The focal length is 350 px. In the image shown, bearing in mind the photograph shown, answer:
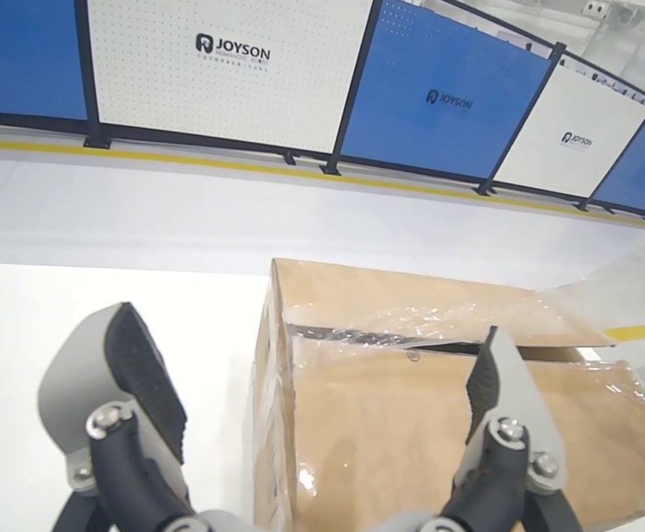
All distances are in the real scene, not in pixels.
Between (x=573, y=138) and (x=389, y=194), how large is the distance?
184.5cm

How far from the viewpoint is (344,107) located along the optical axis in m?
2.431

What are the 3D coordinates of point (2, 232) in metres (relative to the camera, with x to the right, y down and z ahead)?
(-1.282, -0.144, 1.342)

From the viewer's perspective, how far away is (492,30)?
245.3 cm

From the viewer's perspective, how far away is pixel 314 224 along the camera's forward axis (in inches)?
79.45

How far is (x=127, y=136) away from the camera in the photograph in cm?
213.8

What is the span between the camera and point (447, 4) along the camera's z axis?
229.7 cm

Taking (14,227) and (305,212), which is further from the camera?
(305,212)

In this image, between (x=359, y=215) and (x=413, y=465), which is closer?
(x=413, y=465)

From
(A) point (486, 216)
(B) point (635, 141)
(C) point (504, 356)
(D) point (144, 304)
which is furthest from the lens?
(B) point (635, 141)

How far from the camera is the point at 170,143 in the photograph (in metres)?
2.236

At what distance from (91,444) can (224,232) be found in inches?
68.43

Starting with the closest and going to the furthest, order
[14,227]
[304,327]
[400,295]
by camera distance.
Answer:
[304,327] → [400,295] → [14,227]

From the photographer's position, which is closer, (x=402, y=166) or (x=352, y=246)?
(x=352, y=246)

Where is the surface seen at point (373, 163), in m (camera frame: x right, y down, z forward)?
(0.384, -0.765, 2.748)

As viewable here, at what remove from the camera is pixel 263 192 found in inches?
85.74

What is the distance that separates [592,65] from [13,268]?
3.620 m

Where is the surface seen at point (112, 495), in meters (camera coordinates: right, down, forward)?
(-0.040, 0.043, 0.058)

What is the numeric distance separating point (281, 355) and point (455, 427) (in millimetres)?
122

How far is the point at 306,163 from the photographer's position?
2.677 meters

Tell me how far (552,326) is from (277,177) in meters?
2.227

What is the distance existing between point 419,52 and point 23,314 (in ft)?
8.517

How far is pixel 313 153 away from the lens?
2562 millimetres
